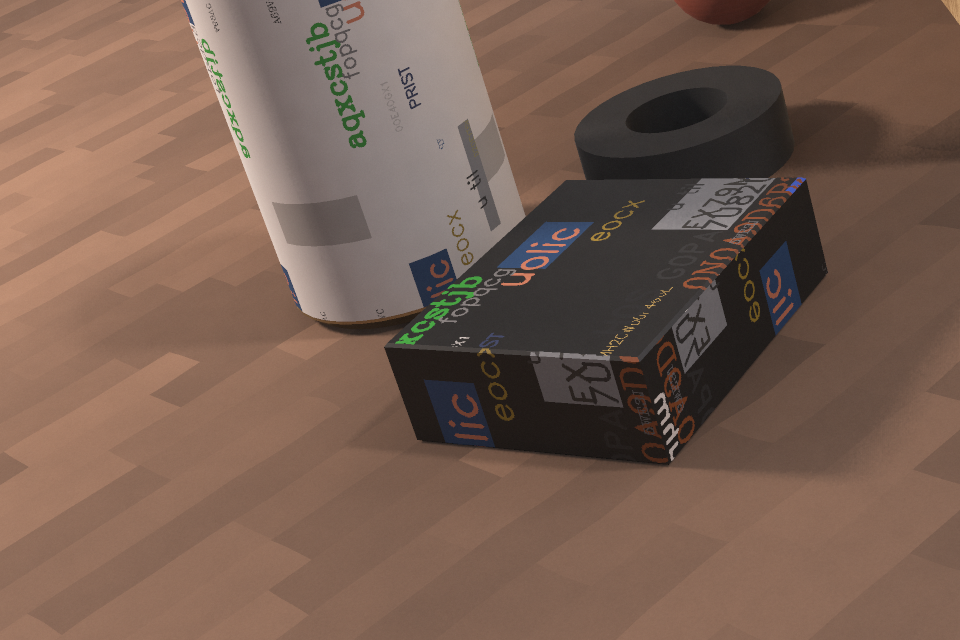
Prompt: Which lies at a shorter distance from the camera: the surface at column 414, row 345 or the surface at column 469, row 244? Use a full sentence.
Response: Comparing how far the surface at column 414, row 345 and the surface at column 469, row 244 are from the camera, the nearer is the surface at column 414, row 345.

Prompt: Let me know the depth of the box near column 611, row 317. Use a full sentence.
Response: Along the camera's viewing axis, the box near column 611, row 317 is 17.0 in out.

Prompt: Who is nearer to the camera, the surface at column 88, row 90 or the surface at column 587, row 354? Use a full sentence.
Response: Comparing the surface at column 88, row 90 with the surface at column 587, row 354, the nearer to the camera is the surface at column 587, row 354.

Prompt: Depth of the surface at column 431, row 374 from the viewer? Use a full sentence.
Response: The photo places the surface at column 431, row 374 at a depth of 17.7 in.

Prompt: Please tell me the depth of the surface at column 677, row 536 as seen from the camera. Use a full sentence.
Response: The camera is separated from the surface at column 677, row 536 by 15.6 in.

Prompt: Work out how far the box near column 611, row 317 is from the surface at column 677, row 536. Use a full sentence.
Response: distance from the box near column 611, row 317 to the surface at column 677, row 536 is roughly 2.3 in

